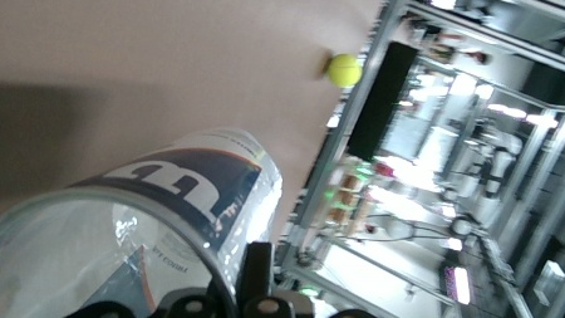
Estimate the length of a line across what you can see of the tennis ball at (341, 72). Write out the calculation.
Real span: about 6.4 cm
Edges: (333, 82), (356, 58)
Span in pixels = sqrt((356 - 333)^2 + (82 - 58)^2) = 33 px
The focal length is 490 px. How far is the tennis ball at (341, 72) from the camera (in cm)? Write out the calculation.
Depth = focal length * real span / span in pixels = 490 * 6.4 / 33 = 95.0 cm
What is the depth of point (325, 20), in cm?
79.9
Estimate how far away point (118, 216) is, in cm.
19.5
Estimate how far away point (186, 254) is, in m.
0.200
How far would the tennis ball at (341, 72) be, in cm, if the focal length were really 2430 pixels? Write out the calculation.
Depth = focal length * real span / span in pixels = 2430 * 6.4 / 33 = 471.3 cm
